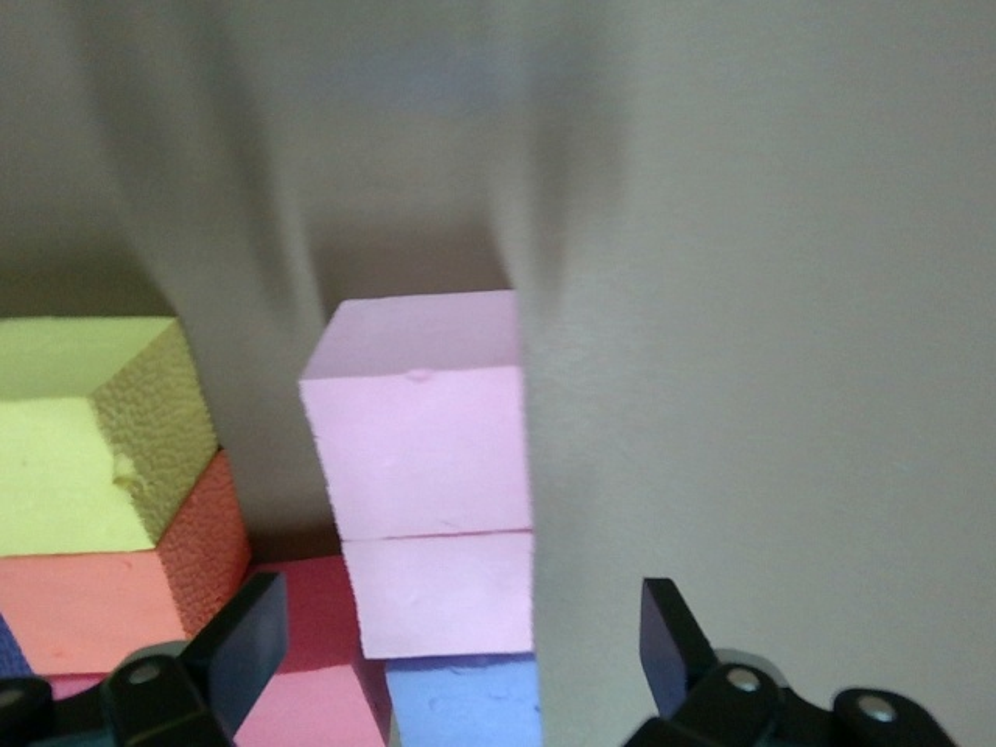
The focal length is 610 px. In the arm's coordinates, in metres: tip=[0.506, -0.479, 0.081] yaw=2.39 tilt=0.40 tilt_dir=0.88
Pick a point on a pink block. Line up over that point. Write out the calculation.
Pink block: at (433, 595)
Where the gripper would land: (466, 545)
Gap right in the picture ≈ -0.011 m
Gap up in the picture ≈ -0.022 m
Picture right, in the arm's axes = (cos(yaw), sin(yaw)) = (cos(2.39), sin(2.39)) = (-0.731, 0.683)
Picture up, in the arm's axes = (-sin(yaw), cos(yaw)) = (-0.683, -0.731)
Move = gap right * picture right + gap up * picture up = -0.011 * (-0.731, 0.683) + (-0.022) * (-0.683, -0.731) = (0.023, 0.009) m
Target = tip + move = (0.506, -0.479) + (0.023, 0.009) = (0.529, -0.470) m
Length of the move = sqrt(0.023^2 + 0.009^2) = 0.025 m
Lined up before the move (within 0.02 m)? 0.025 >= 0.02, so no
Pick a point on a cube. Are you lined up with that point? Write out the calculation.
Cube: at (109, 442)
Where the gripper would land: (466, 545)
Gap right in the picture ≈ -0.102 m
Gap up in the picture ≈ 0.036 m
Picture right, in the arm's axes = (cos(yaw), sin(yaw)) = (cos(2.39), sin(2.39)) = (-0.731, 0.683)
Picture up, in the arm's axes = (-sin(yaw), cos(yaw)) = (-0.683, -0.731)
Move = gap right * picture right + gap up * picture up = -0.102 * (-0.731, 0.683) + 0.036 * (-0.683, -0.731) = (0.050, -0.096) m
Target = tip + move = (0.506, -0.479) + (0.050, -0.096) = (0.556, -0.575) m
Length of the move = sqrt(0.050^2 + (-0.096)^2) = 0.108 m
Lined up (within 0.02 m)? 0.108 >= 0.02, so no
